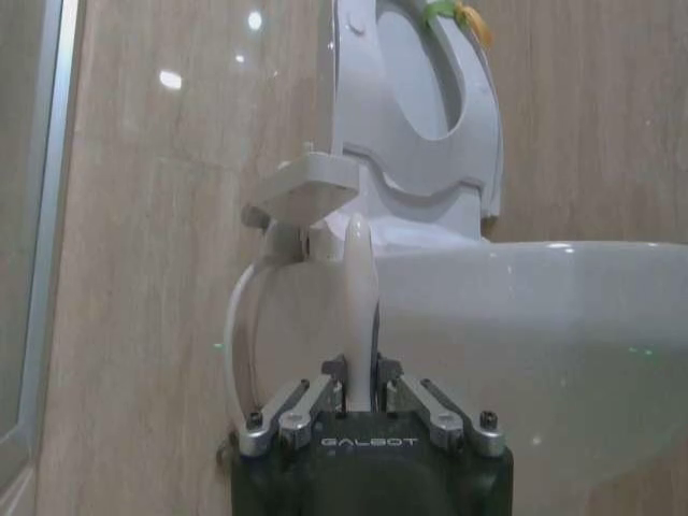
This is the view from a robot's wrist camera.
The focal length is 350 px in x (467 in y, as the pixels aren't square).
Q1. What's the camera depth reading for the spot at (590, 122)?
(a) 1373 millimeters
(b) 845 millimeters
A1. b

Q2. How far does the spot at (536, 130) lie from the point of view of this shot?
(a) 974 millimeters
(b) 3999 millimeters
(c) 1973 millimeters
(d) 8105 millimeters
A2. a

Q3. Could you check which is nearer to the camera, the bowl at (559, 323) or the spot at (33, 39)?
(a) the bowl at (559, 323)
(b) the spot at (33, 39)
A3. a

